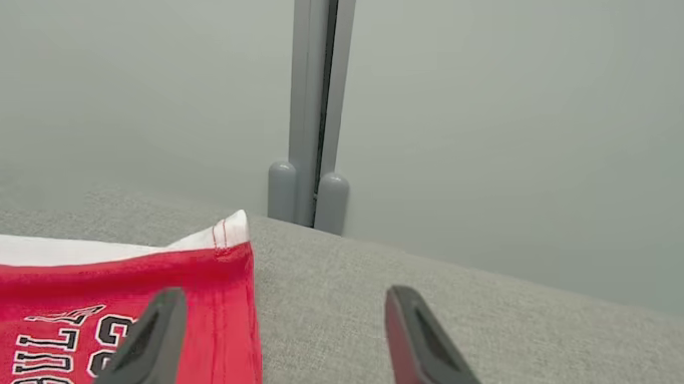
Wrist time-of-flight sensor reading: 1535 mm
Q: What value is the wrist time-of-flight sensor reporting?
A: The wrist time-of-flight sensor is reporting 1535 mm.
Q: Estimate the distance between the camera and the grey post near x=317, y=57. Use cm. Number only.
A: 59.1
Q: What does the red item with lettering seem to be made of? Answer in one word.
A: Fabric
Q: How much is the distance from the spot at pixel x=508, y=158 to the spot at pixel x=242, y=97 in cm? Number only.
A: 32.5
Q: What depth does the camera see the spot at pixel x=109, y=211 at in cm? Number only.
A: 33.8
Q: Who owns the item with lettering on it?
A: Can't tell from the photo.
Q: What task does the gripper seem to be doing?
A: It seems to be handling a piece of clothing, perhaps to pick it up or fold it.
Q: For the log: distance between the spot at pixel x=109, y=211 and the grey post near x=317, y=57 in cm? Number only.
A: 33.1
